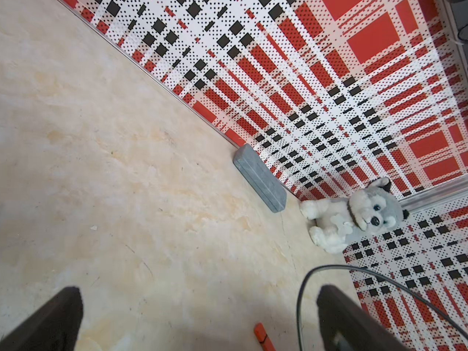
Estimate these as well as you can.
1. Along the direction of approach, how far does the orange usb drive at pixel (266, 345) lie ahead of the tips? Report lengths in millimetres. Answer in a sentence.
Looking down the gripper's axis, the fingertips are behind the orange usb drive at pixel (266, 345) by 148 mm.
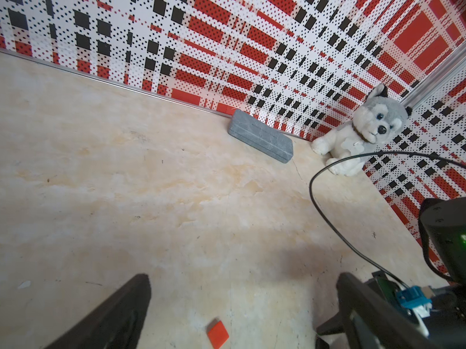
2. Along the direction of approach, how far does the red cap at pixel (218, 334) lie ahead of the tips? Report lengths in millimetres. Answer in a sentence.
Looking down the gripper's axis, the fingertips are behind the red cap at pixel (218, 334) by 48 mm.
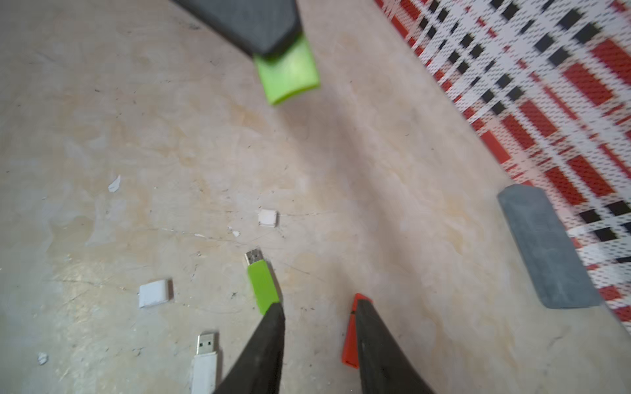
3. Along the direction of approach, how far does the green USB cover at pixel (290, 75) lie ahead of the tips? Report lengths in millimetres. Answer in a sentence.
Looking down the gripper's axis, the fingertips are behind the green USB cover at pixel (290, 75) by 15 mm.
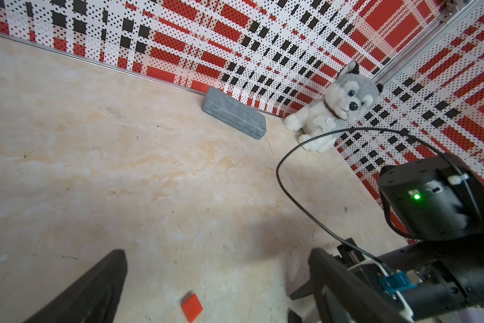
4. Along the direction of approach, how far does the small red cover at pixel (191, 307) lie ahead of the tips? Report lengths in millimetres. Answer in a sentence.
Looking down the gripper's axis, the fingertips are behind the small red cover at pixel (191, 307) by 47 mm.
